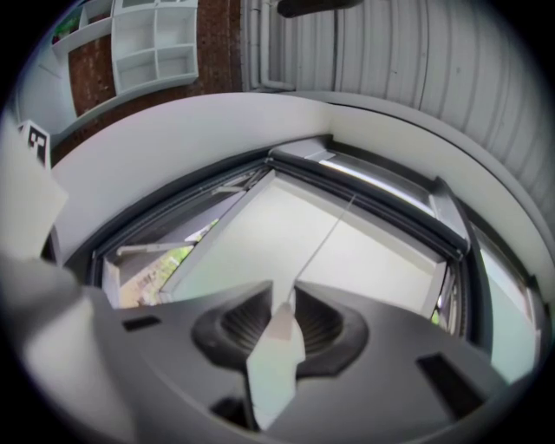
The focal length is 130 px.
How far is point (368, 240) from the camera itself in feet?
1.28

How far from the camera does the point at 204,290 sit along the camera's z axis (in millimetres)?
419

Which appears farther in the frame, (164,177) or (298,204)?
(298,204)

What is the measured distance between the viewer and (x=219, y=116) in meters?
0.37

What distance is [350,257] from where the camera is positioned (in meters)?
0.38

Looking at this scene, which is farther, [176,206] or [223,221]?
[223,221]

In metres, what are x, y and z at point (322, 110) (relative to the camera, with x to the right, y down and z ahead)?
(0.295, -0.782, 0.760)

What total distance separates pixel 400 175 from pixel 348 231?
771mm

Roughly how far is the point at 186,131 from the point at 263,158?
321 mm

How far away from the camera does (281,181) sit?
608 millimetres

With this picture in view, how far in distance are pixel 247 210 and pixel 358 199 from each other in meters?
0.44

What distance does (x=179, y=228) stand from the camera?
1.426 ft

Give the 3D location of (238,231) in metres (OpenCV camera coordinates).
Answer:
(-0.177, 0.054, 0.519)

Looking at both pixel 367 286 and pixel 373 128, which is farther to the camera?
pixel 373 128

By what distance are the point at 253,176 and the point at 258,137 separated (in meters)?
0.20

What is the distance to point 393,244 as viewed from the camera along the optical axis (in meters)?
0.36

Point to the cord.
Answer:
[326,238]

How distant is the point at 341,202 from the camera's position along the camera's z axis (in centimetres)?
43.8
